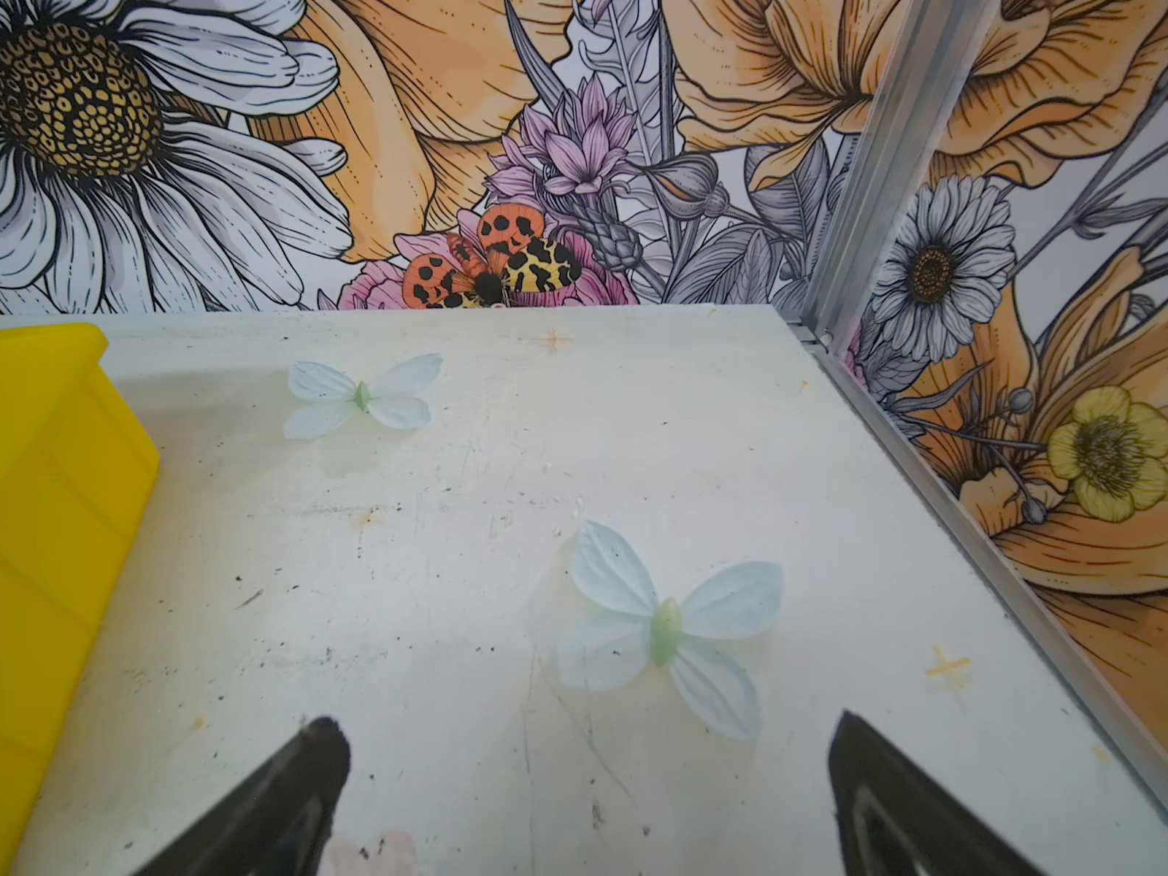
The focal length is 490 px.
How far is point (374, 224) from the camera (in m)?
0.387
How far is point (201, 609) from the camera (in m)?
0.219
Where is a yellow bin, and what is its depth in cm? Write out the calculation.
Position in the image: (26, 451)
Opposite edges: (28, 328), (28, 814)
Apparent size = 814 − 328 = 486 px
True size ≈ 18.9 cm
Depth = focal length × true size / apparent size = 490 × 18.9 / 486 = 19.1 cm
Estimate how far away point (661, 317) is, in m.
0.414
